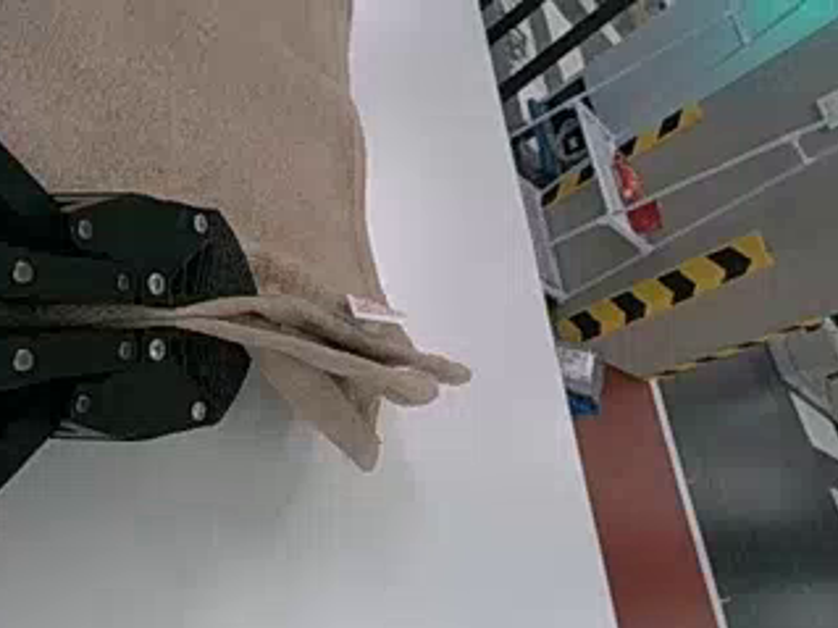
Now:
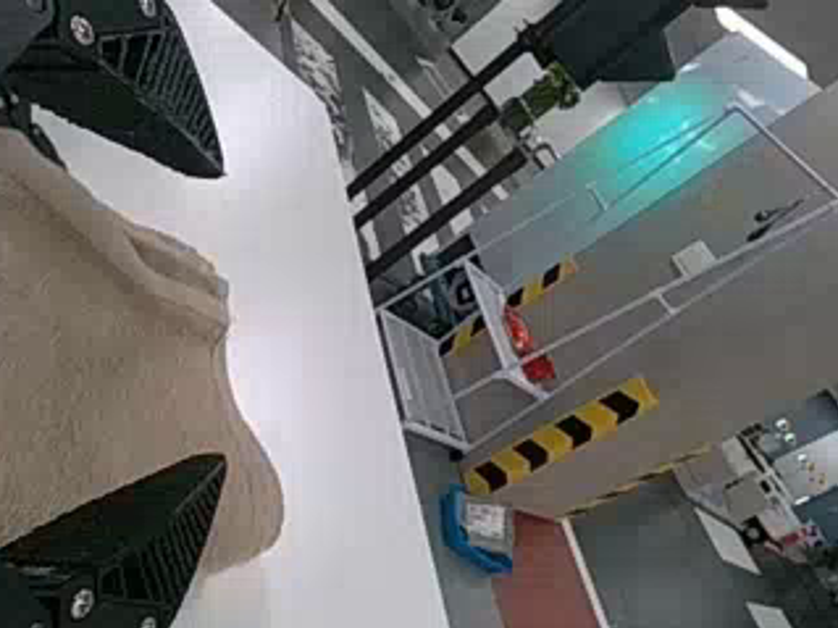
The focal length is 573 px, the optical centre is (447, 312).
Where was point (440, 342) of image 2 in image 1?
[542, 192]
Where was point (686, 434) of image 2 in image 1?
[799, 302]
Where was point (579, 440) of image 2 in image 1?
[680, 295]
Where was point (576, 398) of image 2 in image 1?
[683, 252]
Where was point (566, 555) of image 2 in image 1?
[651, 414]
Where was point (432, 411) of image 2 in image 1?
hidden
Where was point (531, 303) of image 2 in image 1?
[644, 153]
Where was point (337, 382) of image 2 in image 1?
[459, 118]
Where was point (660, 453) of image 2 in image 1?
[768, 323]
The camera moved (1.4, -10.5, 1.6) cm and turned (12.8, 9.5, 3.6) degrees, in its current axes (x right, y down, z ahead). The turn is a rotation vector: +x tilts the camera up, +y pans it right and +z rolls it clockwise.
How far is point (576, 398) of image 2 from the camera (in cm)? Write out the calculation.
Same point in image 1: (683, 252)
Lens distortion: small
Corrected for the turn = (683, 252) rotated by (-12.8, -9.5, -3.6) degrees = (578, 369)
Shift in y = 369 - 398 = -29 px
Pixels from centre = 369 - 312 = 57 px
Depth = (focal length × move down - pixels from centre × move ahead) / shift = (573 × (-10.5) - 57 × 1.6) / (-29) = (-6016.5 - 91.2) / (-29) = -6107.7 / (-29) = 210.6 cm
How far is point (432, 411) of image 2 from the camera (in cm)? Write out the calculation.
Same point in image 1: hidden, so can't triangulate
Depth ≈ 218.8 cm
